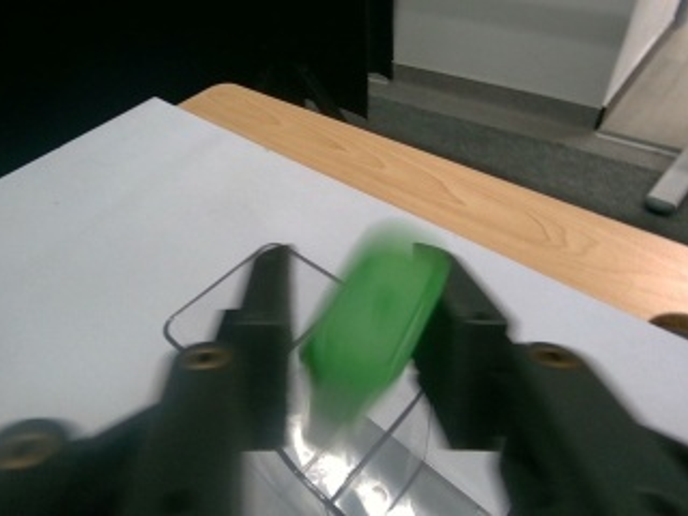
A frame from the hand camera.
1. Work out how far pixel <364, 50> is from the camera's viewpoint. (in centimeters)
125.3 cm.
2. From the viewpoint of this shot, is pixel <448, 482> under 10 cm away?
No.
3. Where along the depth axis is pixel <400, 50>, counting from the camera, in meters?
1.870 m.
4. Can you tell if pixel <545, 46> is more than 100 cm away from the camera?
Yes.
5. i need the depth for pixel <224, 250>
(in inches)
13.6 in.
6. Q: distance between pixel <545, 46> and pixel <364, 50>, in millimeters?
686 mm.
